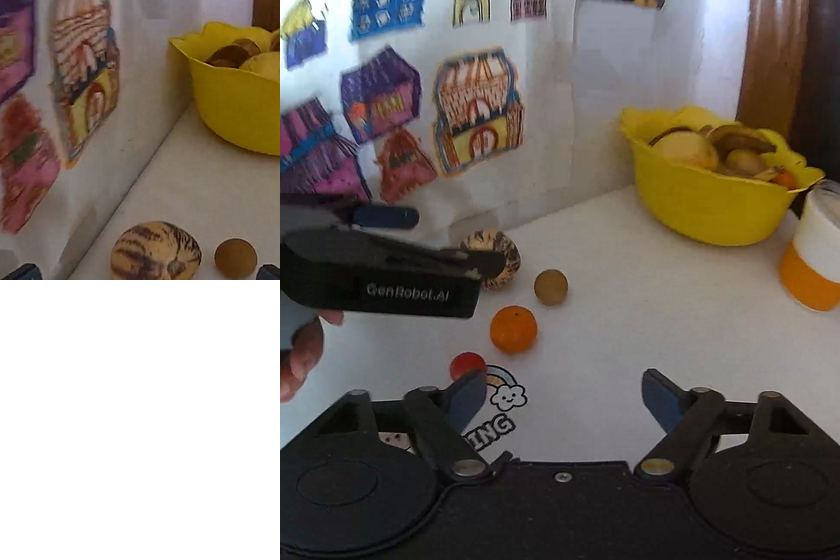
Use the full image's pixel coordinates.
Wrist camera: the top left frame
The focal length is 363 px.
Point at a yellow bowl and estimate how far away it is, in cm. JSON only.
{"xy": [271, 115], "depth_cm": 29.7}
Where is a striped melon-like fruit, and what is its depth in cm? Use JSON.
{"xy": [155, 261], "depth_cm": 19.5}
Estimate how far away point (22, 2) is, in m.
0.13
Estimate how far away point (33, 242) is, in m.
0.17
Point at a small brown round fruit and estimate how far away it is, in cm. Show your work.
Position in the image: (236, 257)
Opposite edges: (218, 270), (253, 247)
Span in the image = sqrt((253 - 218)**2 + (270 - 247)**2) = 42 px
True span ~ 2.7 cm
Depth = focal length * true span / span in the image = 363 * 2.7 / 42 = 23.3 cm
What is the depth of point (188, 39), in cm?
37.7
